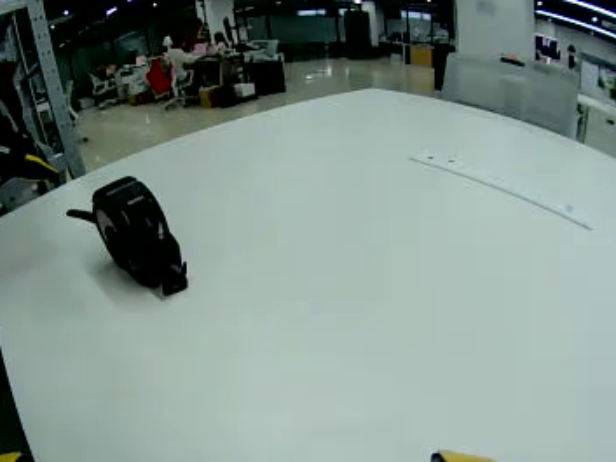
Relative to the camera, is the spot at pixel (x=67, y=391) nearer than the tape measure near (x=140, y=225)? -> yes
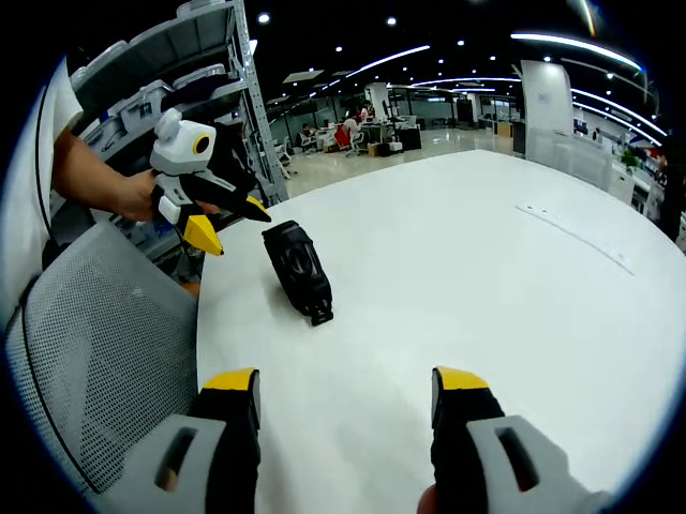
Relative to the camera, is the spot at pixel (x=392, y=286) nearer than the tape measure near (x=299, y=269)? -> no
